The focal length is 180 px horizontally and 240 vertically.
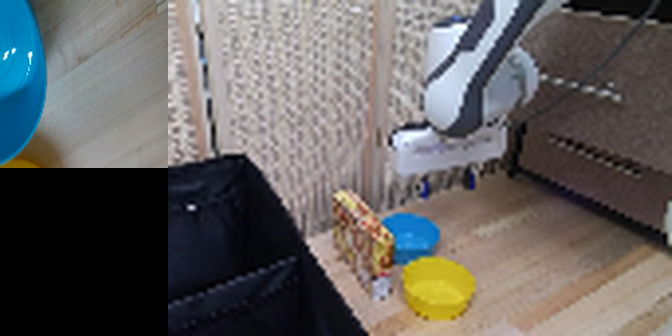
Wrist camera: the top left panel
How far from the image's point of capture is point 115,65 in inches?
7.16

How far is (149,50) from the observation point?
0.181m

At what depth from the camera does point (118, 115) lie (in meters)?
0.203

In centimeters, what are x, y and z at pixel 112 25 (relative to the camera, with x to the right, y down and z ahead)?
(2.7, -4.0, 16.9)

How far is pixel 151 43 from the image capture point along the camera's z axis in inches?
7.01

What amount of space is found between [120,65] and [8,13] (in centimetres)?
10.8

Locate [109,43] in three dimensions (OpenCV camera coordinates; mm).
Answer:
(25, -29, 174)

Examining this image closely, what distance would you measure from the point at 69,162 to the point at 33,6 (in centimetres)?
13.7

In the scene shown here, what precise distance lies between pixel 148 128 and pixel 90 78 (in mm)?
87

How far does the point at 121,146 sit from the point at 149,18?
11.4 cm

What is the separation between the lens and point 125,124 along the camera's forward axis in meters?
0.208

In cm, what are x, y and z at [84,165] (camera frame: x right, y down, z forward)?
(0.1, 7.5, 22.2)

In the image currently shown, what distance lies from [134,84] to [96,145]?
0.228ft

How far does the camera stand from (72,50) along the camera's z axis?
0.566ft

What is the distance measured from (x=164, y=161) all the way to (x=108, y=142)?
8.1 centimetres

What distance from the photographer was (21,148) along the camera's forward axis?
141mm

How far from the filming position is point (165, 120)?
21.2 cm

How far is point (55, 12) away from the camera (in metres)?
0.159
